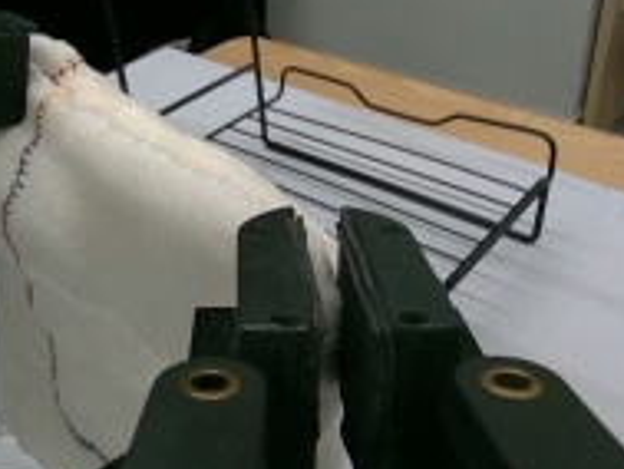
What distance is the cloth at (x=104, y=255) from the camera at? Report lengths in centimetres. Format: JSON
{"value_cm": 15.9}
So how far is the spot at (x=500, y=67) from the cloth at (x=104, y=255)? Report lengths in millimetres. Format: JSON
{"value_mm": 1551}
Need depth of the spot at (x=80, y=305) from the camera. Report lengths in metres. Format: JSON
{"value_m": 0.168}
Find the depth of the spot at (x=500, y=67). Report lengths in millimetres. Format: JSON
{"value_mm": 1595}
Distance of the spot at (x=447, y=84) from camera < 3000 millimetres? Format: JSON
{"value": true}
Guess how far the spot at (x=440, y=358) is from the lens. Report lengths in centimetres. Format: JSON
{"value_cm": 7.8}
